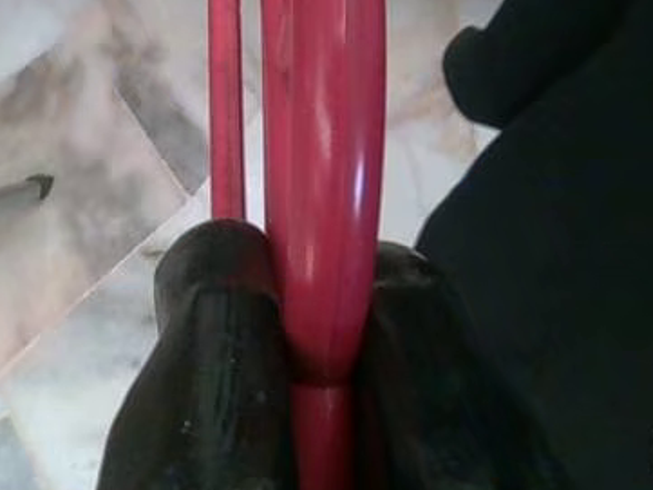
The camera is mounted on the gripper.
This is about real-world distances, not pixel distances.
[request] Calculate the distance from the spot at x=47, y=402 to the spot at x=333, y=373.
[reply] Roughly 817 mm.
[request] Calculate the distance from the spot at x=170, y=136 to the spot at x=447, y=371.
[reply] Roughly 919 mm.
[request] Calculate the distance from the spot at x=337, y=149 to the spot at x=527, y=89.
[reply] Roughly 323 mm.
